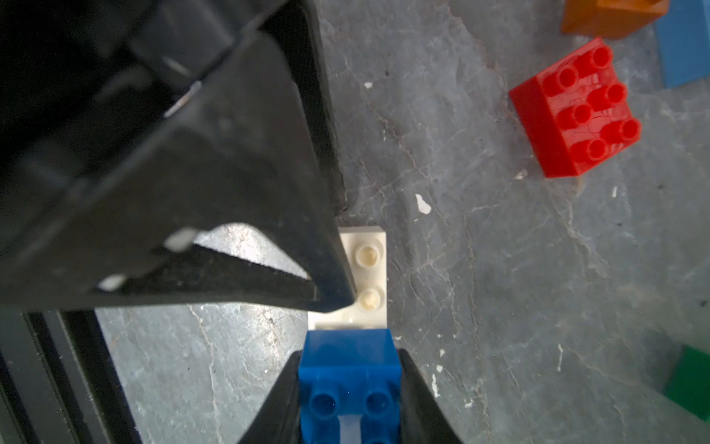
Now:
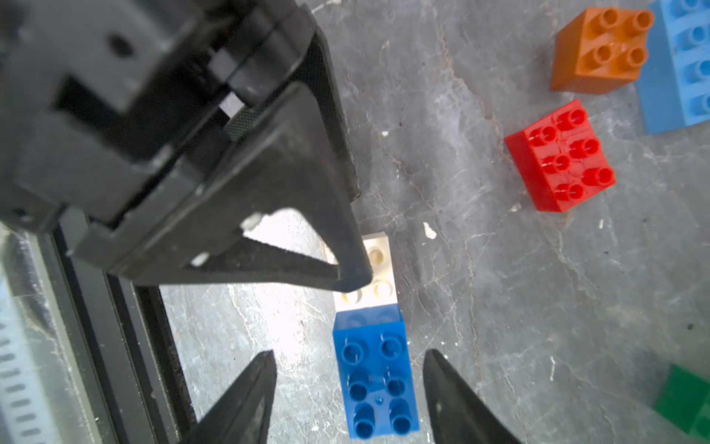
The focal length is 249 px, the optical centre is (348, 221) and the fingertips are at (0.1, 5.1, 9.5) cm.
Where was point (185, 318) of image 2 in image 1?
[122, 322]
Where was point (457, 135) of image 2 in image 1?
[455, 88]
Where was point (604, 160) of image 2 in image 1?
[628, 111]
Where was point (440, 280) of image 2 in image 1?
[435, 263]
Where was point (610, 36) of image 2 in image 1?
out of view
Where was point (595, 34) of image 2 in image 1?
out of view
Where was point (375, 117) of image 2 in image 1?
[356, 65]
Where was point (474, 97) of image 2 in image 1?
[475, 40]
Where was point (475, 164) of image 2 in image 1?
[476, 123]
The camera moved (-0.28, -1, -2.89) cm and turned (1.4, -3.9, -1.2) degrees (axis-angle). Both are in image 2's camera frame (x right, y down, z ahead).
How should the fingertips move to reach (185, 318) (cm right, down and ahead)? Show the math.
Match in image 1: (122, 322)
Lens distortion: small
Without the rotation = (122, 322) rotated by (-1.4, 3.9, 1.2) degrees = (147, 319)
Shift in x = 147 - 185 = -38 px
Pixels from centre = 147 - 348 = -201 px
Depth = (focal length · move right - pixels from centre · move ahead) / shift = (249 · (-0.28) - (-201) · (-2.89)) / (-38) = (-69.72 - 580.89) / (-38) = -650.61 / (-38) = 17.1 cm
Right of the camera ≈ -11.2 cm
Down from the camera ≈ 6.2 cm
From the fingertips = (right, down, depth) - fingertips = (-11.2, 6.2, 17.1) - (0.1, 5.1, 9.5) = (-11.3, 1.1, 7.6) cm
Between the fingers? no
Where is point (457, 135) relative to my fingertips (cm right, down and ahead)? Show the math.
Match in image 1: (455, 88)
Lens distortion: small
Without the rotation = (455, 88) rotated by (-1.4, 3.9, 1.2) degrees = (477, 94)
Shift in y = 94 - 135 = -41 px
Pixels from centre = 94 - 221 = -127 px
Depth = (focal length · move down - pixels from centre · move ahead) / shift = (249 · (-1) - (-127) · (-2.89)) / (-41) = (-249 - 367.03) / (-41) = -616.03 / (-41) = 15.0 cm
Right of the camera ≈ 6.6 cm
Down from the camera ≈ -4.8 cm
From the fingertips = (right, down, depth) - fingertips = (6.6, -4.8, 15.0) - (0.1, 5.1, 9.5) = (6.5, -9.9, 5.5) cm
Between the fingers? no
